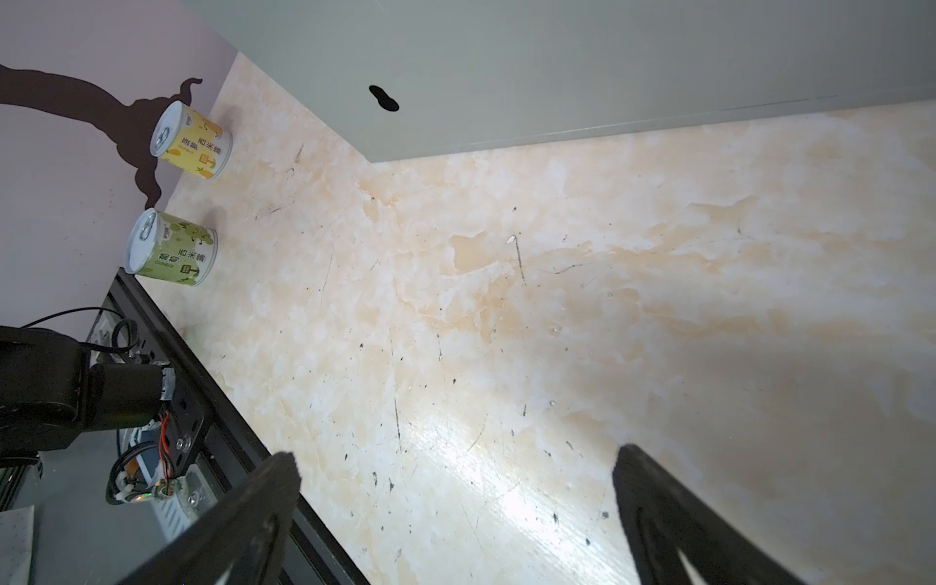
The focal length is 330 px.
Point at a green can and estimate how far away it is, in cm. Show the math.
Pixel: (170, 246)
Opposite edges: (163, 279), (181, 219)
Span in pixels = sqrt((181 - 163)**2 + (279 - 219)**2) = 63 px
Real span ~ 7.0 cm
Distance from the camera = focal length * real span / span in pixels = 330 * 7.0 / 63 = 36.7 cm
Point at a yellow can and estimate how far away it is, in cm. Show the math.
Pixel: (190, 141)
Opposite edges: (179, 167), (204, 117)
Span in pixels = sqrt((204 - 179)**2 + (167 - 117)**2) = 56 px
Real span ~ 7.0 cm
Distance from the camera = focal length * real span / span in pixels = 330 * 7.0 / 56 = 41.2 cm
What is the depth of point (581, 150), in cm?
21.8
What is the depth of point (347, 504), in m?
0.240
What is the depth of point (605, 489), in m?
0.170
